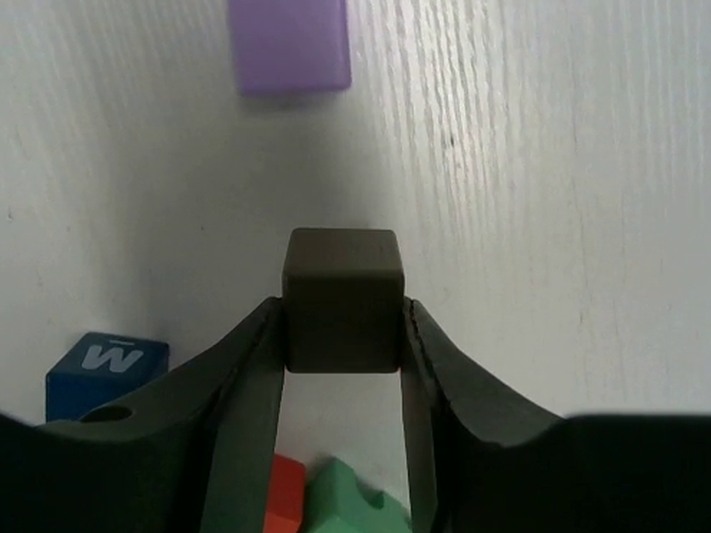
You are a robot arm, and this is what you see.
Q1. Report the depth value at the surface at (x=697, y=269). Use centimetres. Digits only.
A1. 19.7

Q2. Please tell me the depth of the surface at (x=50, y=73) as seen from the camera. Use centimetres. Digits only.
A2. 16.9

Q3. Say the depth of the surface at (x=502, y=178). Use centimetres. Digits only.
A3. 18.4

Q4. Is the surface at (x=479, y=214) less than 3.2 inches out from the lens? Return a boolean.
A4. False

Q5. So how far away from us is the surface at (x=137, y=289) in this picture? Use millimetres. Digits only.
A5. 193

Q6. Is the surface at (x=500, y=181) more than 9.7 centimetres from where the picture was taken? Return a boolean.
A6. True

